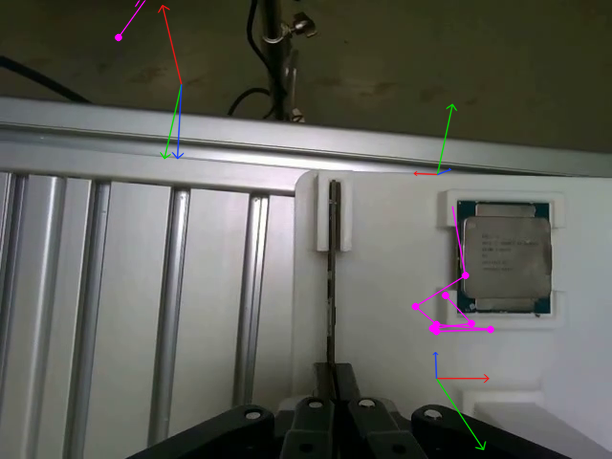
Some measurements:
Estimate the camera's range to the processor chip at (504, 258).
Around 17.6 cm
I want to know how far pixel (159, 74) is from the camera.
Around 106.6 cm
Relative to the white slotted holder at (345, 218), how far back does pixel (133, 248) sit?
Around 2.5 cm
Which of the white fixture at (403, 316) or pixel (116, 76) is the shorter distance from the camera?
The white fixture at (403, 316)
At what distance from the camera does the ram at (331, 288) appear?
Around 17.5 cm
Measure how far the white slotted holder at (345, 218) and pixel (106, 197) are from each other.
Around 12.3 cm
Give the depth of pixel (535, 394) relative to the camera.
Around 18.3 cm
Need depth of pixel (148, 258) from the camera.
Around 19.0 cm
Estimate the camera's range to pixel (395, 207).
Around 18.9 cm
